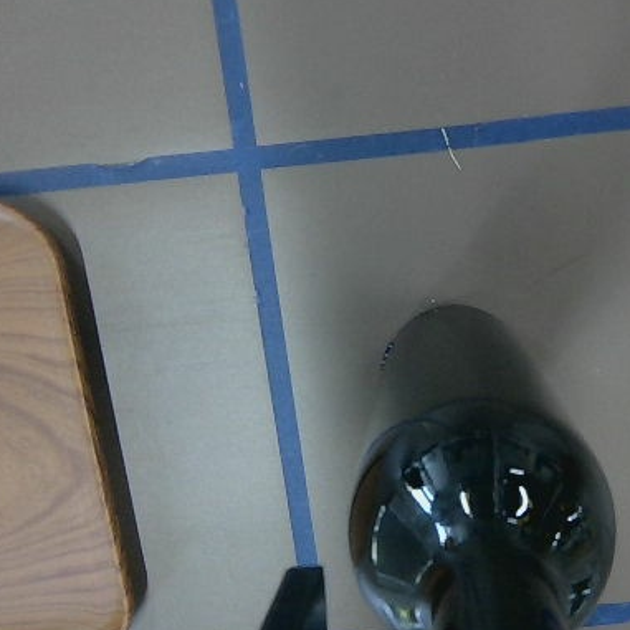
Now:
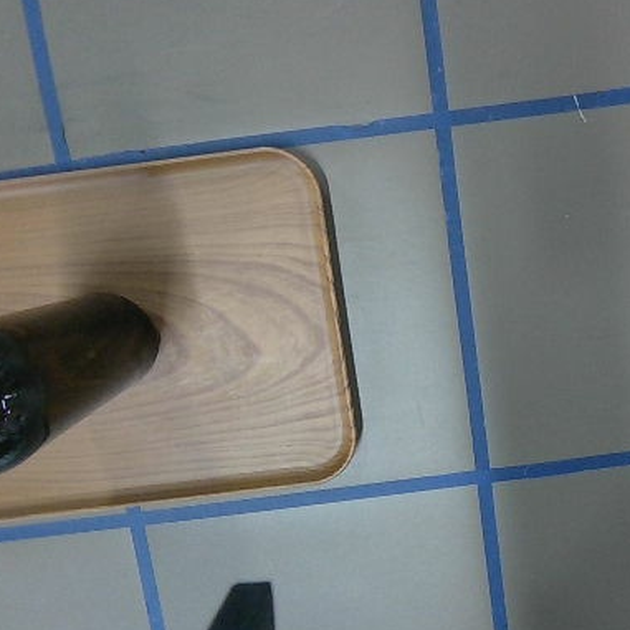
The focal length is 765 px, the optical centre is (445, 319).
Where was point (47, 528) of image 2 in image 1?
out of view
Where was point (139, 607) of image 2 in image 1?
out of view
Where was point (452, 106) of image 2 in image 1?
[261, 140]
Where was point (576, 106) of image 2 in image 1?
[445, 144]
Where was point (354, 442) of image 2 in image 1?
[130, 609]
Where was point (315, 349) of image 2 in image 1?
[71, 483]
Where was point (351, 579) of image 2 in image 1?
out of view
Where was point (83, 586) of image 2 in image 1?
out of view
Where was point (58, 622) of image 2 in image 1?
out of view
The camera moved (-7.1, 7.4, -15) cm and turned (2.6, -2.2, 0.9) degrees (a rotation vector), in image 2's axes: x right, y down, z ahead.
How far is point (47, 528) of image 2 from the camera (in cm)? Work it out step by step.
Same point in image 1: out of view, so can't triangulate
Depth ≈ 52.6 cm
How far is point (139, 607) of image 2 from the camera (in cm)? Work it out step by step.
Same point in image 1: out of view, so can't triangulate
Depth ≈ 53.7 cm
